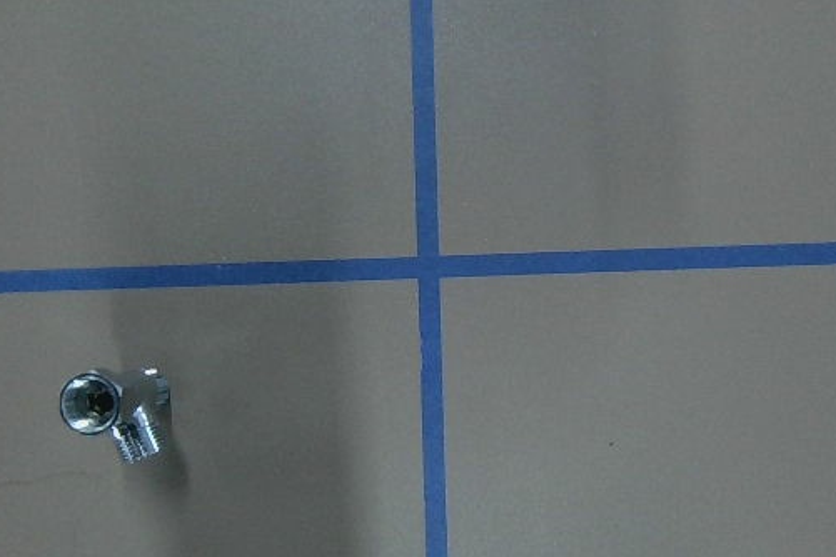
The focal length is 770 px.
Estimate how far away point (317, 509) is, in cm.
35.8
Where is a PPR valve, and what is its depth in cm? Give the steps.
Position in the image: (120, 404)
Endpoints: (62, 416), (157, 416)
Apparent span = 157 − 62 = 95 px
Real span ≈ 3.9 cm
Depth = focal length × real span / apparent span = 770 × 3.9 / 95 = 31.6 cm
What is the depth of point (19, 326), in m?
0.355
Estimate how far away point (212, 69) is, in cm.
35.0
